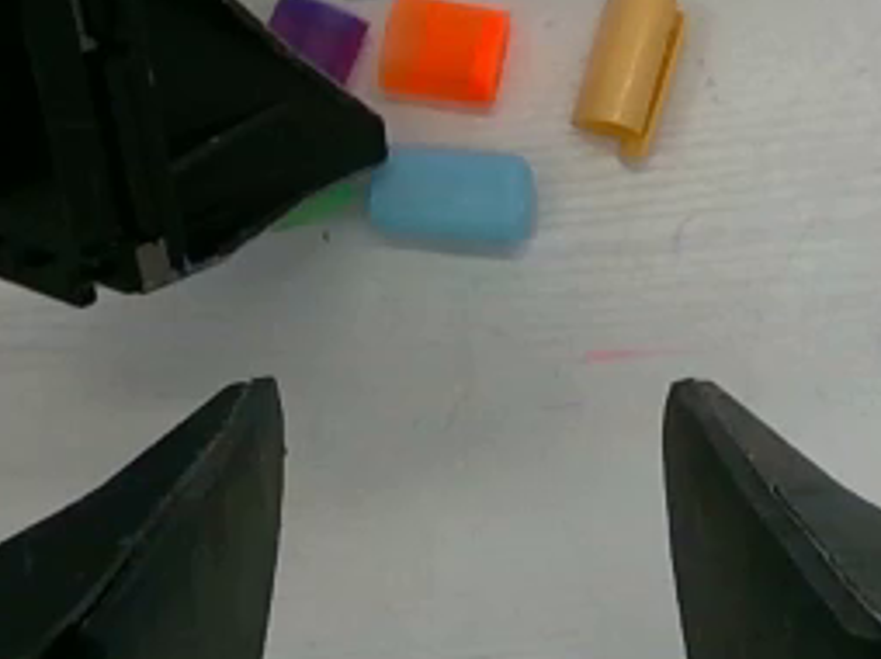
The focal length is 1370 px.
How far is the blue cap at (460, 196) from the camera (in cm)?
35.5
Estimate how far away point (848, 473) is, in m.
0.338
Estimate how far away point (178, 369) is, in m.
0.364
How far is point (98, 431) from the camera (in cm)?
36.4
